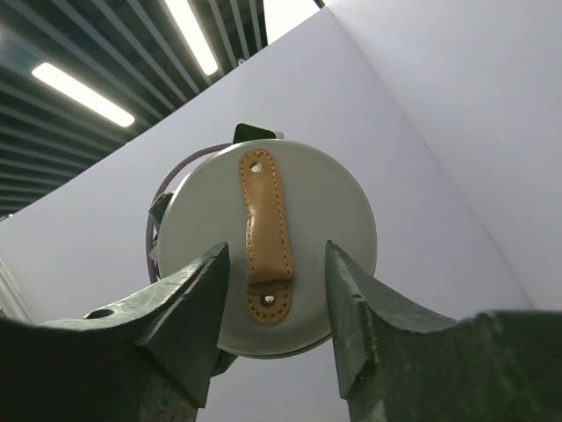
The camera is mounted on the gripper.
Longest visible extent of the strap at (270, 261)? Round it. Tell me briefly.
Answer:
around 3 inches
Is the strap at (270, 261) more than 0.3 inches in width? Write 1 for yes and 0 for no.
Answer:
1
